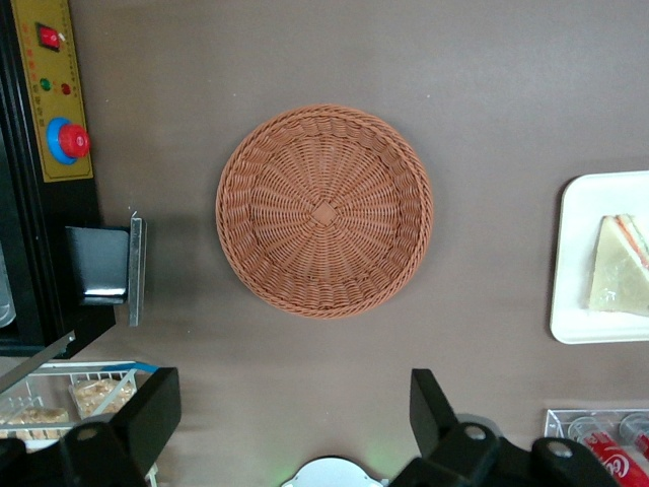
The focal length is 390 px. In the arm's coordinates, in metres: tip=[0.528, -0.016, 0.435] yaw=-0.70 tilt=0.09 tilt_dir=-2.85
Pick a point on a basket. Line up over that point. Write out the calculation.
Basket: at (326, 198)
Going straight down, the gripper lands at: (331, 214)
Offset right in the image ≈ -0.008 m
Offset up in the image ≈ 0.023 m
Image right, in the arm's axes = (cos(yaw), sin(yaw)) = (cos(-0.70), sin(-0.70)) = (0.765, -0.644)
Image up, in the arm's axes = (-sin(yaw), cos(yaw)) = (0.644, 0.765)
Move = offset right × image right + offset up × image up = -0.008 × (0.765, -0.644) + 0.023 × (0.644, 0.765) = (0.009, 0.023) m
Goal = tip + move = (0.528, -0.016) + (0.009, 0.023) = (0.537, 0.007) m
Length of the move = √(0.009² + 0.023²) = 0.025 m
Lined up to begin with (within 0.02 m)? 0.025 ≥ 0.02, so no
